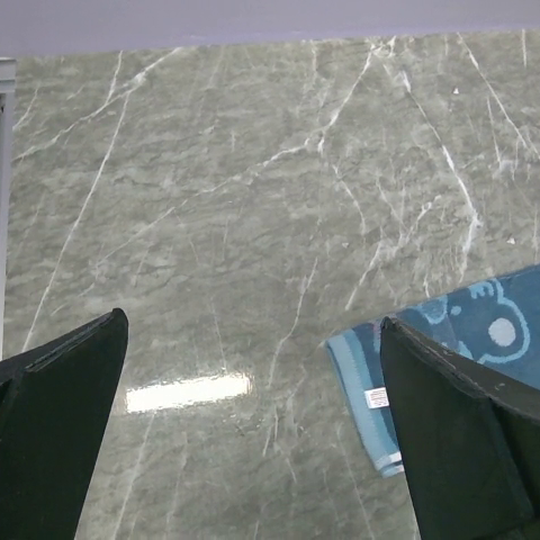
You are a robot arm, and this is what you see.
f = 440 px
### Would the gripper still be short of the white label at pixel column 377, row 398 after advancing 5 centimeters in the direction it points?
yes

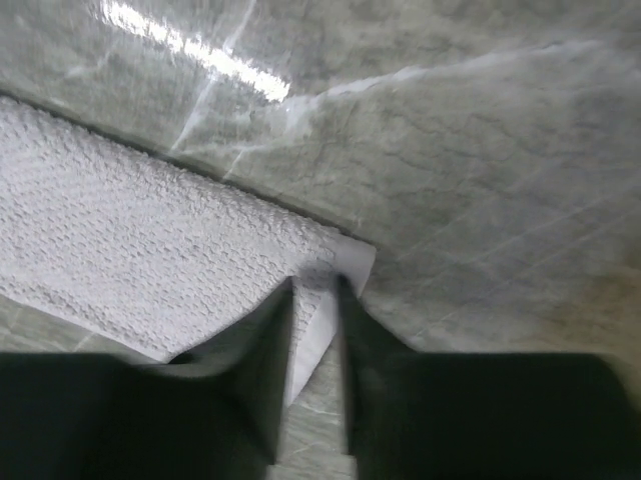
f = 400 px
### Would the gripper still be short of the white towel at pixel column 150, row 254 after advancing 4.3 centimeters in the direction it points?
no

